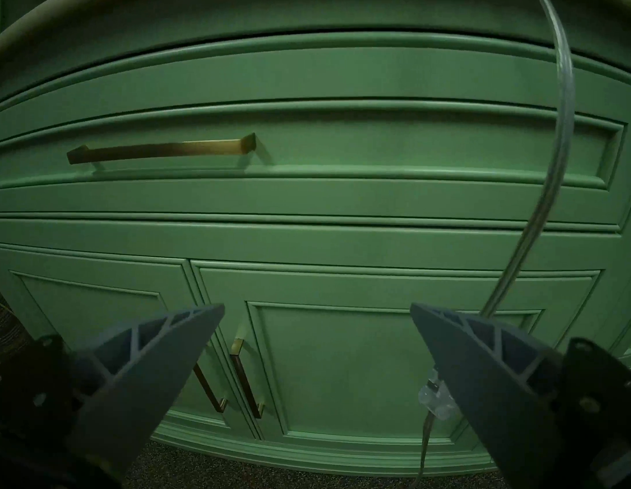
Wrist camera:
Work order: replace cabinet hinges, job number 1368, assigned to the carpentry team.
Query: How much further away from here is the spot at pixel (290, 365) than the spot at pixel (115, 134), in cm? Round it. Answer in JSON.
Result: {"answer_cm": 15}
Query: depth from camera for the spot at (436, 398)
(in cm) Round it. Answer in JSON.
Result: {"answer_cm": 19}
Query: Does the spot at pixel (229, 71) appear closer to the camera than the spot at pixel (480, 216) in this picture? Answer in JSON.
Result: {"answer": true}
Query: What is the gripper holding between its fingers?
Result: Nothing, it looks empty
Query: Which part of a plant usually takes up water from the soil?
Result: The roots
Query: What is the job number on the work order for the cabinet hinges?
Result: The job number is 1368.
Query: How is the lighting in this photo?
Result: The lighting is dim, with the edges and lower corners quite dark.
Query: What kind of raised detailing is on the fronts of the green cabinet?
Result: Rectangular panel molding
